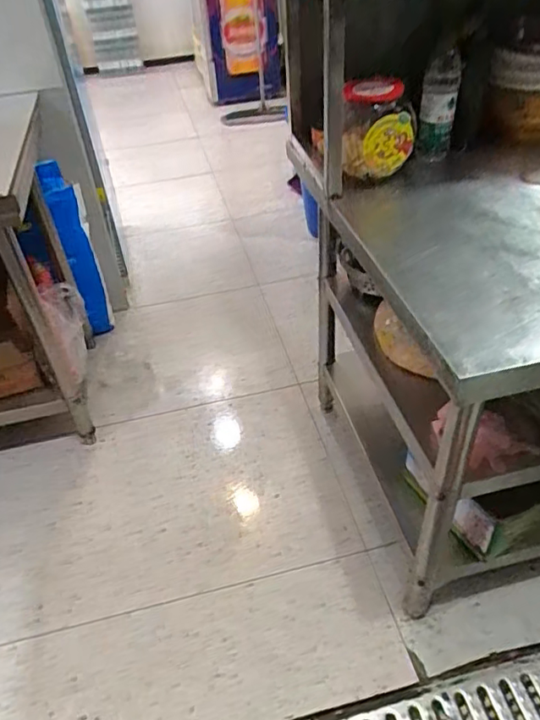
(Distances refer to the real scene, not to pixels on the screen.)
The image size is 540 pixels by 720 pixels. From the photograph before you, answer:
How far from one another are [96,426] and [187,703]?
822 mm

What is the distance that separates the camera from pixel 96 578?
122.1cm

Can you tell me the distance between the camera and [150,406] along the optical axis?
1664 mm

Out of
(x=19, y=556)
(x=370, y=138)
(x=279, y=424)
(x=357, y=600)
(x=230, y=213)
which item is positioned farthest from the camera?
(x=230, y=213)

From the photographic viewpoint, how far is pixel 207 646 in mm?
1088

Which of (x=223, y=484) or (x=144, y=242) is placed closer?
(x=223, y=484)

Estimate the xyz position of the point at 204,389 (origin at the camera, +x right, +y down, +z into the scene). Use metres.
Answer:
(-0.205, 0.091, 1.714)

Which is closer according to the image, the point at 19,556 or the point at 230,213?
the point at 19,556

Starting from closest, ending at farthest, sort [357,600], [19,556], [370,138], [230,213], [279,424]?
[370,138]
[357,600]
[19,556]
[279,424]
[230,213]

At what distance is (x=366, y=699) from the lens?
1001 millimetres

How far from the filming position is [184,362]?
1.829m

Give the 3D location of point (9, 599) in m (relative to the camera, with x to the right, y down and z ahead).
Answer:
(-0.573, 0.526, 1.208)

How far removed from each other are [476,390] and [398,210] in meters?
0.388

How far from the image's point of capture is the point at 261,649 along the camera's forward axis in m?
1.078

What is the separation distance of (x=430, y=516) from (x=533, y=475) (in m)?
0.173

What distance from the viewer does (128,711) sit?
1.012 meters

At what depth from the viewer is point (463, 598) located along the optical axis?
1.121 meters

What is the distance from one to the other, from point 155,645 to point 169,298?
1.333 m

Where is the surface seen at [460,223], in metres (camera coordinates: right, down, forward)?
(0.294, -0.212, 0.851)

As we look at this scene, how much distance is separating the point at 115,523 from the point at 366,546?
596mm

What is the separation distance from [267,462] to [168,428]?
34.5cm

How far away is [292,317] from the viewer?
6.534ft

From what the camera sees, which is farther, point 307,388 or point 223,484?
point 307,388
